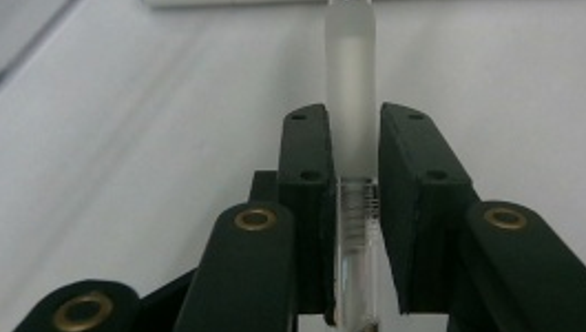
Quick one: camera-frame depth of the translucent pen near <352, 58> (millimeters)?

It's 95 millimeters away.

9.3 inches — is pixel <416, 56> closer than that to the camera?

Yes.

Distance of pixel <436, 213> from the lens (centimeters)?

It's 7.6 centimeters away.

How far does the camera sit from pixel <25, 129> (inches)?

Maybe 6.0 inches.

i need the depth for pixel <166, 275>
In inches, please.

Its depth is about 5.4 inches.

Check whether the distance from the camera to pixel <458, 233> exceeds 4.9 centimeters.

Yes.

